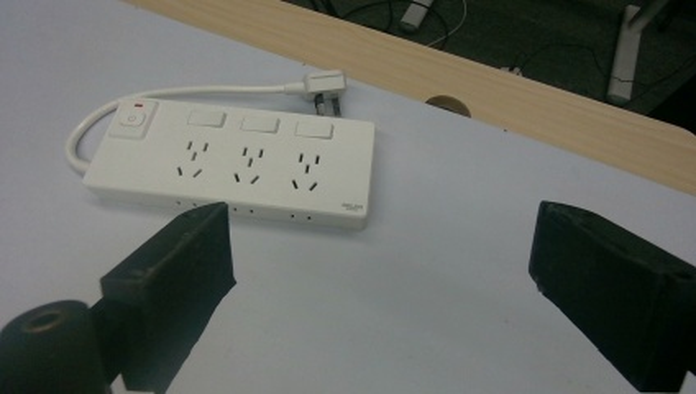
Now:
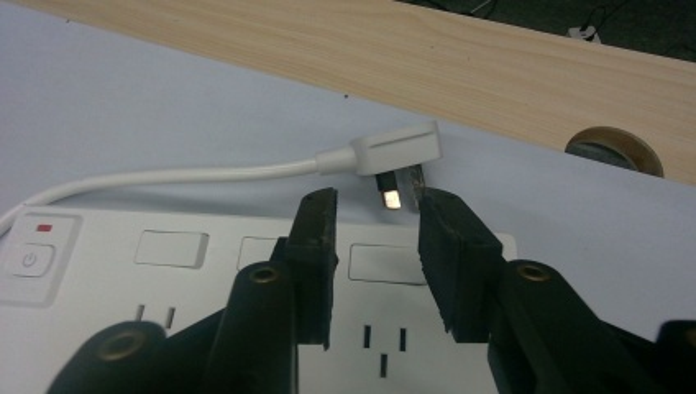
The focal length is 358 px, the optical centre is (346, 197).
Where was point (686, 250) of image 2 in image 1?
[462, 145]
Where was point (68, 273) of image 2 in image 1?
[151, 126]
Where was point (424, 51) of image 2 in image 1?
[354, 48]
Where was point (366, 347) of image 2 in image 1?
[300, 162]
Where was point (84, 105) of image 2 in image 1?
[148, 55]
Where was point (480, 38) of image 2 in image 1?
[387, 44]
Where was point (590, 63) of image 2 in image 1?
[445, 63]
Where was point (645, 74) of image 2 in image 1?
[472, 72]
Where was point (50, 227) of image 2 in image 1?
[141, 105]
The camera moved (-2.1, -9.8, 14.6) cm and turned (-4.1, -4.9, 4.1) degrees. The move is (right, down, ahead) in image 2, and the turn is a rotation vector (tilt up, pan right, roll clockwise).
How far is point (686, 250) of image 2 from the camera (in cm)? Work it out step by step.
Match in image 1: (462, 145)
Lens distortion: small
Corrected for the turn = (462, 145) rotated by (4.1, 4.9, -4.1) degrees = (494, 107)
Disparity in x = 494 - 686 = -192 px
Pixels from centre = 494 - 346 = 148 px
Depth = (focal length * move right - pixels from centre * move ahead) / disparity = (358 * (-2.1) - 148 * 14.6) / (-192) = (-751.8 - 2160.8) / (-192) = -2912.6 / (-192) = 15.2 cm
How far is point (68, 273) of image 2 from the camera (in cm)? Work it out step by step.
Match in image 1: (151, 126)
Lens distortion: small
Corrected for the turn = (151, 126) rotated by (4.1, 4.9, -4.1) degrees = (181, 115)
Disparity in y = 115 - 273 = -158 px
Pixels from centre = 115 - 197 = -82 px
Depth = (focal length * move down - pixels from centre * move ahead) / disparity = (358 * (-9.8) - (-82) * 14.6) / (-158) = (-3508.4 - (-1197.2)) / (-158) = -2311.2 / (-158) = 14.6 cm
